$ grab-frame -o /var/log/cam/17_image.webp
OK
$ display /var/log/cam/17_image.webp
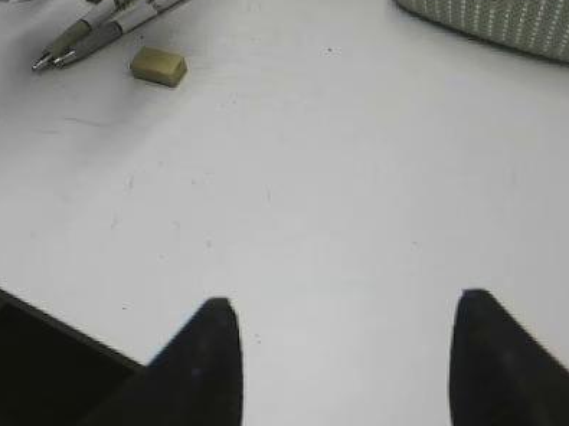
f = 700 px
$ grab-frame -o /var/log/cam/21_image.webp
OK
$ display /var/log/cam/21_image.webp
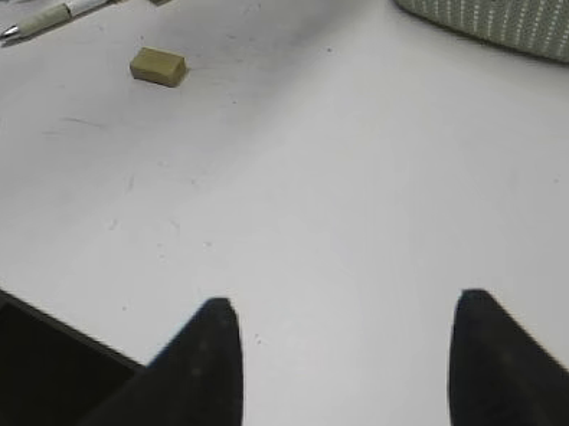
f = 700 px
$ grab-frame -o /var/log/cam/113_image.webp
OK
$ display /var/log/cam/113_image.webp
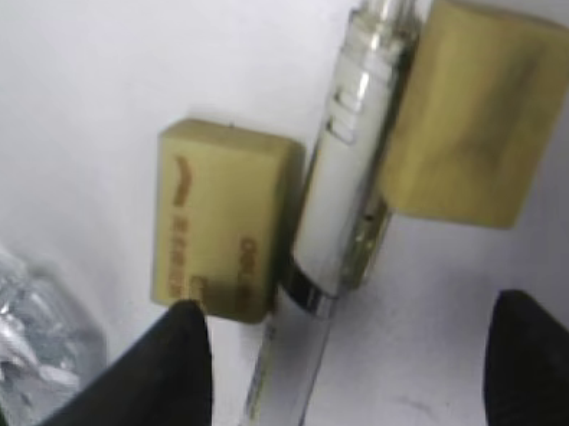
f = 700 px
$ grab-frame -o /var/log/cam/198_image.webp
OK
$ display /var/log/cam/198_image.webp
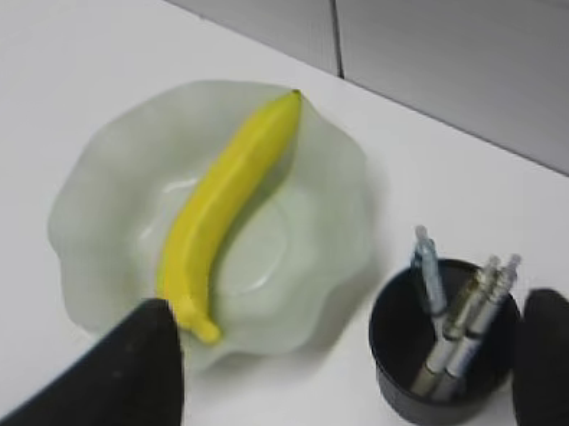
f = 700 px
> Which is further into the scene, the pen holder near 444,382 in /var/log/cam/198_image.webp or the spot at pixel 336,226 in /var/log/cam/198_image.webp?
the spot at pixel 336,226 in /var/log/cam/198_image.webp
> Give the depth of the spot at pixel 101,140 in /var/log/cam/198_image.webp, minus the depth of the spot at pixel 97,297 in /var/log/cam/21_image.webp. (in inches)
4.8 inches
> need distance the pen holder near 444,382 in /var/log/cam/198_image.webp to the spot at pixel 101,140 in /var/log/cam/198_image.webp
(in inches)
11.6 inches
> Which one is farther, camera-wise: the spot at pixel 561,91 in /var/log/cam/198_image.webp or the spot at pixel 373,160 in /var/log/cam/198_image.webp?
the spot at pixel 373,160 in /var/log/cam/198_image.webp
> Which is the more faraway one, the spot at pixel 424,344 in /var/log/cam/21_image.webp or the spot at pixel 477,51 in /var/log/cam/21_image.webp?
the spot at pixel 477,51 in /var/log/cam/21_image.webp
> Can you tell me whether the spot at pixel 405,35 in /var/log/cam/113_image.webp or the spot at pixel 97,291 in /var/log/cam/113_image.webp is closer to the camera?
the spot at pixel 405,35 in /var/log/cam/113_image.webp
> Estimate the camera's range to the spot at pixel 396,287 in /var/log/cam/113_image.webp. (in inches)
5.1 inches
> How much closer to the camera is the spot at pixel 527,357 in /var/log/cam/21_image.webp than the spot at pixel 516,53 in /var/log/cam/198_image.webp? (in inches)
13.3 inches
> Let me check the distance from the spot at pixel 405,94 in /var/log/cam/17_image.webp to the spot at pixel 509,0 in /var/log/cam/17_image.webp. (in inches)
3.7 inches
